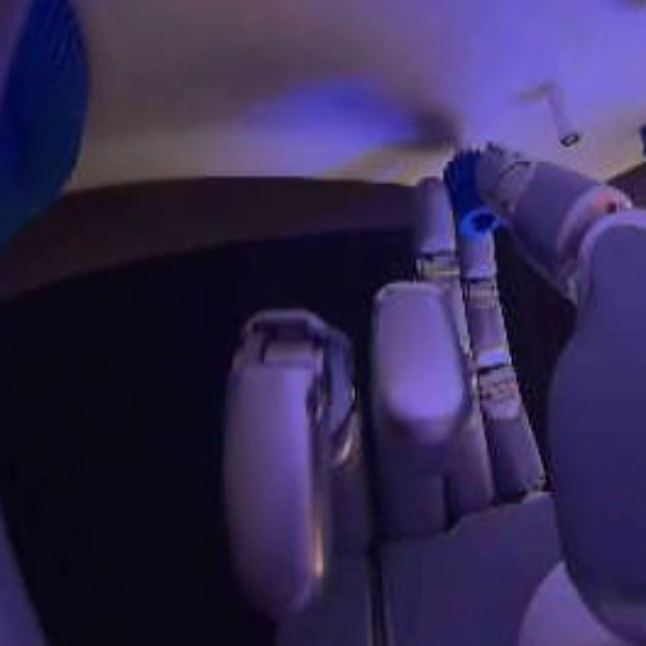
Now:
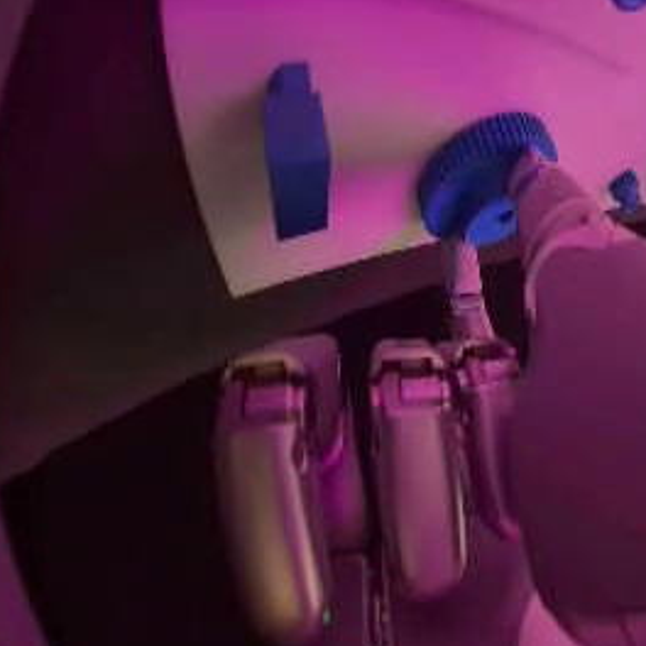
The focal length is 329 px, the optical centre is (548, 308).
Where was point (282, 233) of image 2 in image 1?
moved
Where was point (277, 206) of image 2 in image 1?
moved
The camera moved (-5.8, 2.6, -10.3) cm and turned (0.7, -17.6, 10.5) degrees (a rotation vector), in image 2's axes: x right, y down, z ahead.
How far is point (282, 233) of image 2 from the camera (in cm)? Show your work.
In image 1: it moved, so can't triangulate
Depth ≈ 5.8 cm
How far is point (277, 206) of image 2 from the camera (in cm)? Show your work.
In image 1: it moved, so can't triangulate
Depth ≈ 5.1 cm
